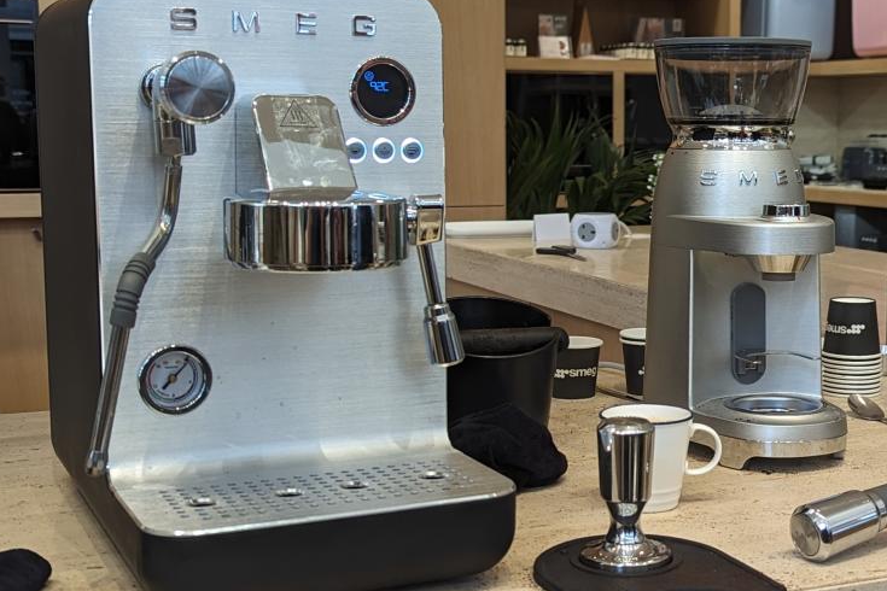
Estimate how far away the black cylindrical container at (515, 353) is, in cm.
110.9
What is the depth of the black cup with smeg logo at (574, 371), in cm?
147.4
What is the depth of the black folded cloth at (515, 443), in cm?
105.5
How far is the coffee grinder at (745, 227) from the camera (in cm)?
120.5
